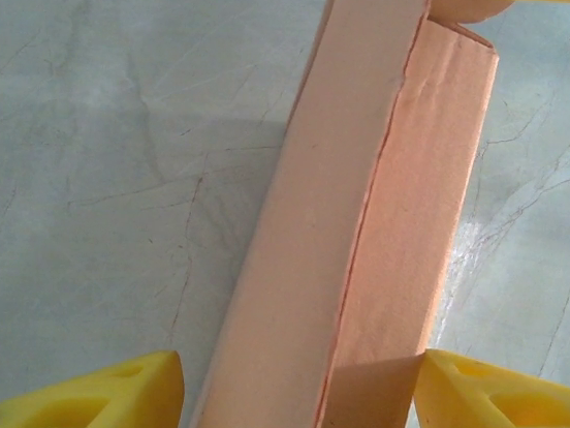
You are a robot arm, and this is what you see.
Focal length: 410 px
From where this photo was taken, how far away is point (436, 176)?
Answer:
86 millimeters.
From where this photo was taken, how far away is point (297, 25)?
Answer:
200 millimeters.
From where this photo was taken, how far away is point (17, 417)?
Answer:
64 millimeters.
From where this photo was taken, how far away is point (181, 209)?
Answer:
184 millimeters.
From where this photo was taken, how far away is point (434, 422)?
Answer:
80 millimeters.
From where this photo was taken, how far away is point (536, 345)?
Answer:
191 millimeters.
